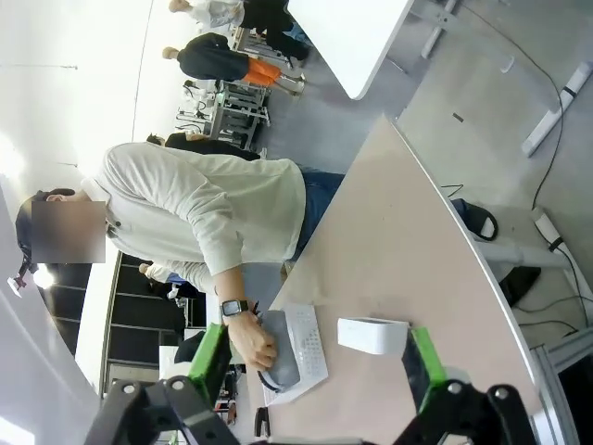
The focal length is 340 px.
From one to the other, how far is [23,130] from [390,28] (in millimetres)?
5666

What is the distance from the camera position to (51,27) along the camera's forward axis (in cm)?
303.8

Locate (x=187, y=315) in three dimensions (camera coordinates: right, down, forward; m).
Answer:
(-1.971, 1.559, 5.657)

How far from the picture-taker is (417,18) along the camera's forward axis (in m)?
1.739

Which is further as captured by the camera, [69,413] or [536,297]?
[69,413]

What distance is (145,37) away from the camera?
3653 mm

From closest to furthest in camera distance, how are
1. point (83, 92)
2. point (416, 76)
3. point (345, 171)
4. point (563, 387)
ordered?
point (563, 387) < point (416, 76) < point (345, 171) < point (83, 92)

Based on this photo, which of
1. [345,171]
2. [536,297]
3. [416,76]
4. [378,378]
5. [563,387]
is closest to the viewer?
[563,387]

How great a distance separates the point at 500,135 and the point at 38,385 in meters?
4.018

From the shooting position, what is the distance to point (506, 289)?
41.18 inches

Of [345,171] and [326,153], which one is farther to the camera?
[326,153]

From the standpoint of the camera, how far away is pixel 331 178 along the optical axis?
1080 mm

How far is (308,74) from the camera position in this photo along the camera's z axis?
3533 millimetres

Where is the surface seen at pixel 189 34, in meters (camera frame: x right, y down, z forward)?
(-1.449, -2.611, 3.806)

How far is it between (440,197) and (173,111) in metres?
4.844

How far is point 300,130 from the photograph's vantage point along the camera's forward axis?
11.722 ft

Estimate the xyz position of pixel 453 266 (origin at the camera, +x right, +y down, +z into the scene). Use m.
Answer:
(0.223, 0.053, 0.438)

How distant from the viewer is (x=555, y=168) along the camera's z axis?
92.5 cm

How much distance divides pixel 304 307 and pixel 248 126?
14.410ft

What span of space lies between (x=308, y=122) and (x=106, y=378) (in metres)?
5.391

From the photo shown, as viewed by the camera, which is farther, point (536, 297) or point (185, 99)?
point (185, 99)

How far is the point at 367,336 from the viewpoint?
499 millimetres

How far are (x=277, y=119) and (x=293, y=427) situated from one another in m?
4.150
